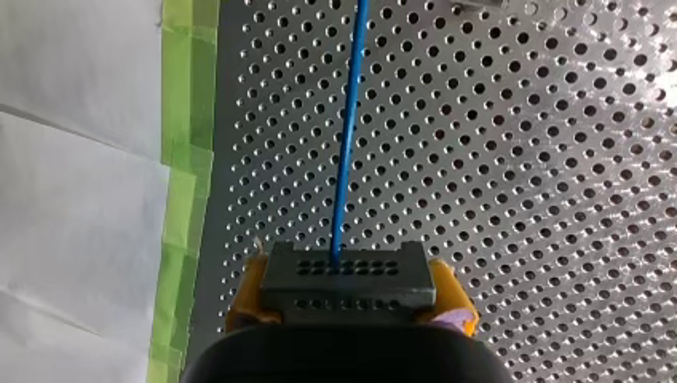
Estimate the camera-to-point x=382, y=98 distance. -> 38.3cm.
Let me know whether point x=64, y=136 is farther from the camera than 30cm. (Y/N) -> Y.
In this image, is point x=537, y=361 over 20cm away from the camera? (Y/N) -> Y.
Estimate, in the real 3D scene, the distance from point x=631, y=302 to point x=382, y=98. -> 26.4cm.
